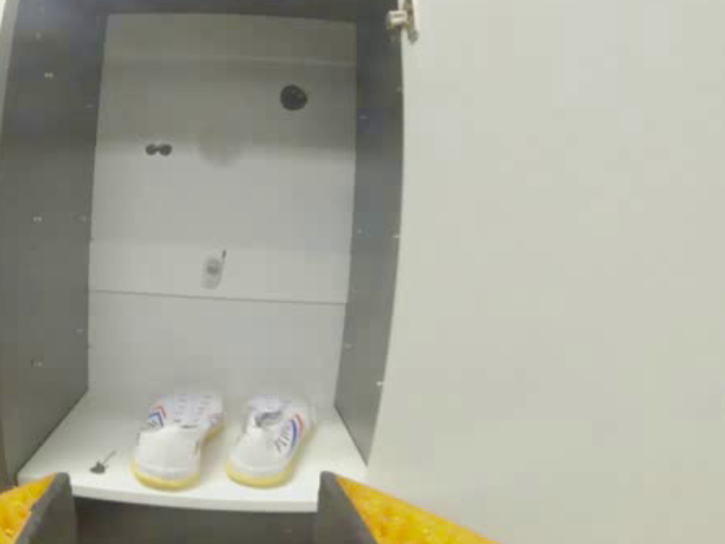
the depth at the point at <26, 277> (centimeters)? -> 42.2 cm
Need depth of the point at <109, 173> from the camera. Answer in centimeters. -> 64.3 cm
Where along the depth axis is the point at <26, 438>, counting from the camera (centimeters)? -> 41.5 cm
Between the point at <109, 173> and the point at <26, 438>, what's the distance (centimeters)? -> 41.3 cm
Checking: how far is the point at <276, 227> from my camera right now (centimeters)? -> 69.6 cm
